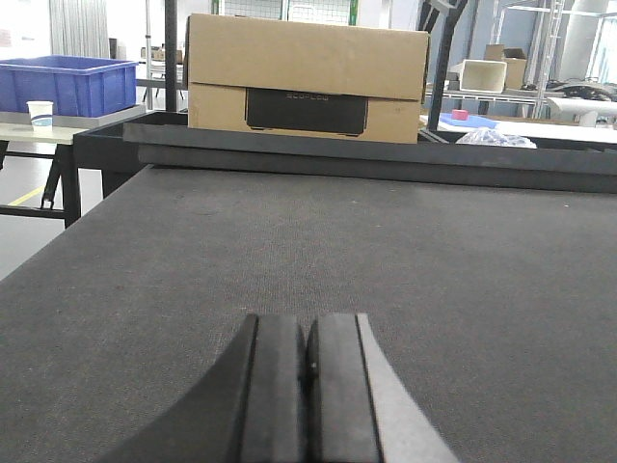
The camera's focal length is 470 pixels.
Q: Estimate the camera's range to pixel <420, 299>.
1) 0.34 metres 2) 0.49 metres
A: 2) 0.49 metres
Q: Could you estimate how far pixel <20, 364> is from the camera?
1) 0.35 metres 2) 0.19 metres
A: 1) 0.35 metres
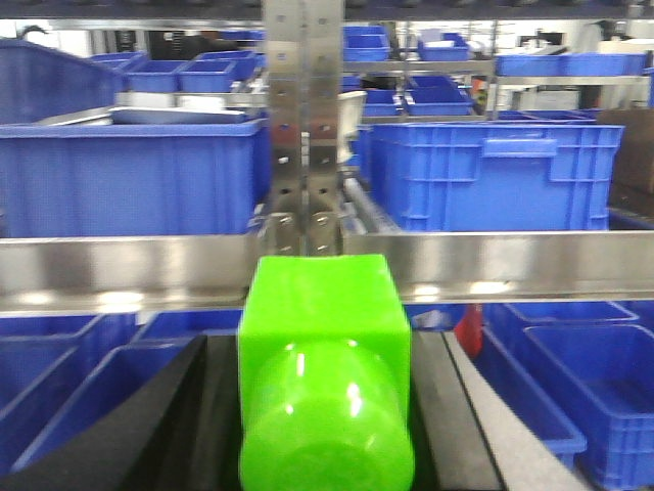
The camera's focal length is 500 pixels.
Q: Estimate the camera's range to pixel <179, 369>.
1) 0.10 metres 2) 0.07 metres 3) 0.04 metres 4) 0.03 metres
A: 1) 0.10 metres
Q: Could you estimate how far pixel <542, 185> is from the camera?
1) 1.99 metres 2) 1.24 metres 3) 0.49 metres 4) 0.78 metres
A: 4) 0.78 metres
